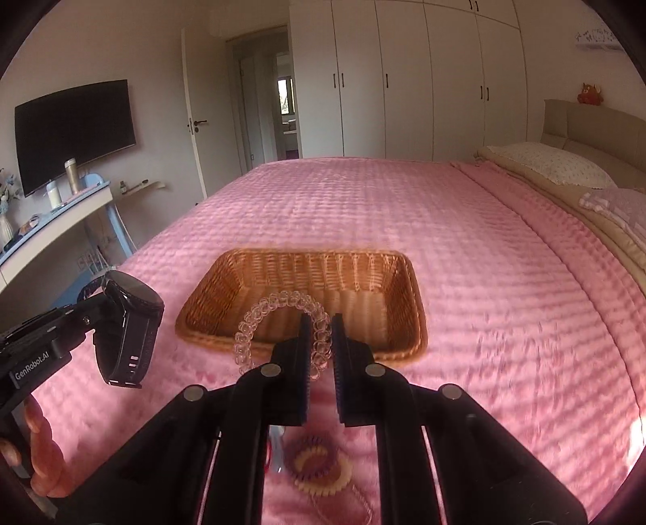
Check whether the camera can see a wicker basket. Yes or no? Yes.
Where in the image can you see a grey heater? I don't see the grey heater anywhere in the frame.
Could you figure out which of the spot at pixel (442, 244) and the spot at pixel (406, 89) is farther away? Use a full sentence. Ranking the spot at pixel (442, 244) and the spot at pixel (406, 89) by depth, the farther comes out as the spot at pixel (406, 89).
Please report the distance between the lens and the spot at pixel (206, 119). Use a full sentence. From the viewpoint of this photo, the spot at pixel (206, 119) is 1.975 m away.
